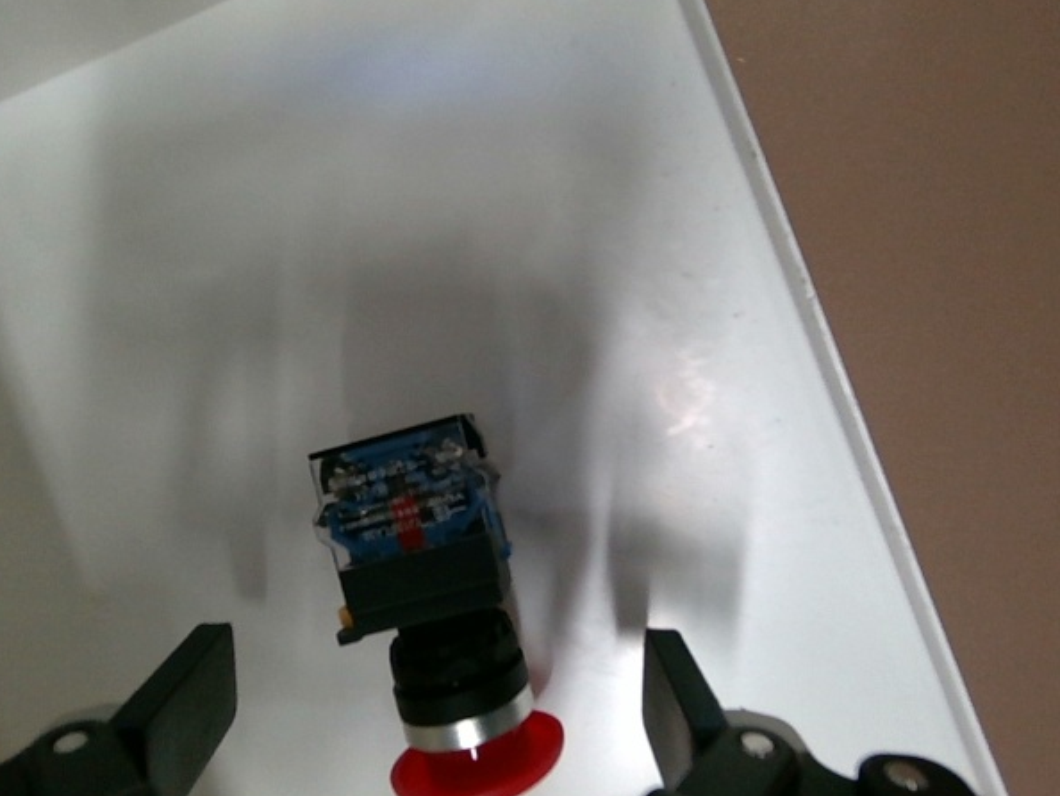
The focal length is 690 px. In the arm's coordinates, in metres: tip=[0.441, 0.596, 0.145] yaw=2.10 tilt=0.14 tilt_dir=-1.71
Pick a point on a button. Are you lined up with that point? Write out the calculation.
Button: pixel (427, 625)
Spot straight below the gripper: (447, 645)
Gap right in the picture ≈ 0.000 m
Gap up in the picture ≈ 0.013 m
Picture right, in the arm's axes = (cos(yaw), sin(yaw)) = (cos(2.10), sin(2.10)) = (-0.505, 0.863)
Picture up, in the arm's axes = (-sin(yaw), cos(yaw)) = (-0.863, -0.505)
Move = gap right · picture right + gap up · picture up = 0.000 · (-0.505, 0.863) + 0.013 · (-0.863, -0.505) = (-0.011, -0.007) m
Target = tip + move = (0.441, 0.596) + (-0.011, -0.007) = (0.430, 0.589) m
Length of the move = √((-0.011)² + (-0.007)²) = 0.013 m
Lined up (within 0.02 m)? 0.013 < 0.02, so yes
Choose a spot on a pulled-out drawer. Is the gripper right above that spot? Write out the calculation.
Pulled-out drawer: pixel (188, 265)
Spot straight below the gripper: (447, 645)
Gap right in the picture ≈ -0.065 m
Gap up in the picture ≈ 0.093 m
Picture right, in the arm's axes = (cos(yaw), sin(yaw)) = (cos(2.10), sin(2.10)) = (-0.505, 0.863)
Picture up, in the arm's axes = (-sin(yaw), cos(yaw)) = (-0.863, -0.505)
Move = gap right · picture right + gap up · picture up = -0.065 · (-0.505, 0.863) + 0.093 · (-0.863, -0.505) = (-0.047, -0.103) m
Target = tip + move = (0.441, 0.596) + (-0.047, -0.103) = (0.394, 0.493) m
Length of the move = √((-0.047)² + (-0.103)²) = 0.113 m
Lined up (within 0.02 m)? 0.113 ≥ 0.02, so no
